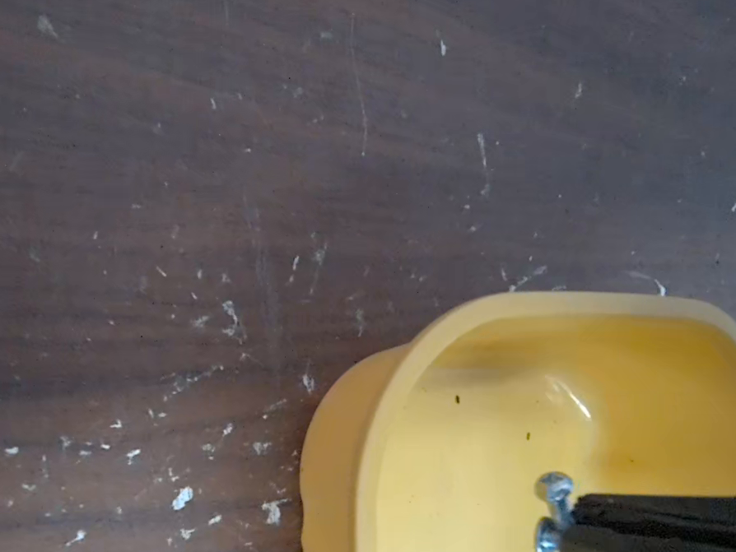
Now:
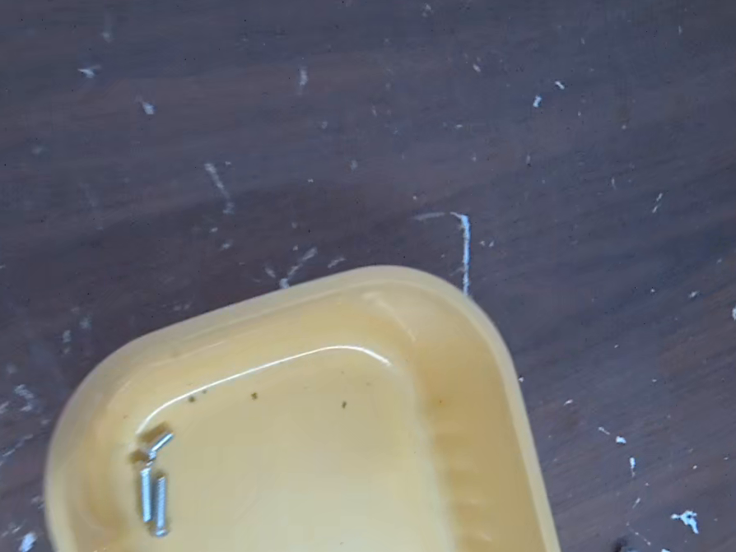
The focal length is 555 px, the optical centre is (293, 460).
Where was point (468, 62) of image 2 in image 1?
[698, 146]
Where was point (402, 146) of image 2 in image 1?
[634, 199]
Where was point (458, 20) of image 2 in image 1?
[701, 104]
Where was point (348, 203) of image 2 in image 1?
[582, 234]
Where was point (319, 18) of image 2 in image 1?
[604, 40]
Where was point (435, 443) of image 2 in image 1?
hidden
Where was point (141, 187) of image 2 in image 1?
[413, 129]
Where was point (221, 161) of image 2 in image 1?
[491, 138]
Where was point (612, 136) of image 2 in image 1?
out of view
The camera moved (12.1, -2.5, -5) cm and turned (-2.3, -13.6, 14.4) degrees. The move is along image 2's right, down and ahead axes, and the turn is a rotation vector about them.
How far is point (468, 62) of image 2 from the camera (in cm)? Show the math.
Match in image 1: (698, 146)
Lens distortion: small, but non-square pixels can throw off triangulation
Depth ≈ 25.3 cm
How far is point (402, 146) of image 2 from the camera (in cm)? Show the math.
Match in image 1: (634, 199)
Lens distortion: small, but non-square pixels can throw off triangulation
Depth ≈ 25.1 cm
